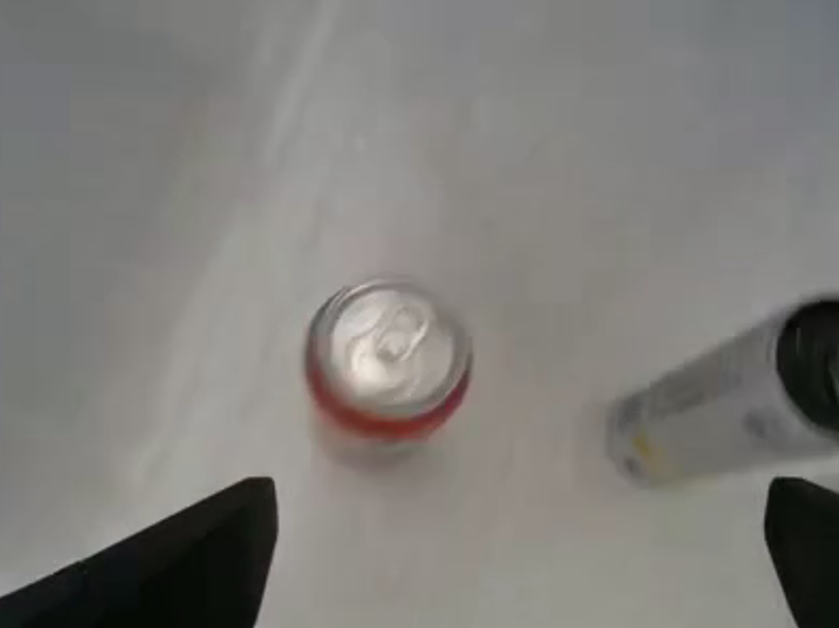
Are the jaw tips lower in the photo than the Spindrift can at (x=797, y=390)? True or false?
true

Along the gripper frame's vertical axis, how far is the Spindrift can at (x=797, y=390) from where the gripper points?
down 0.029 m

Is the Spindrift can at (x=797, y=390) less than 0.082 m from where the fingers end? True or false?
false

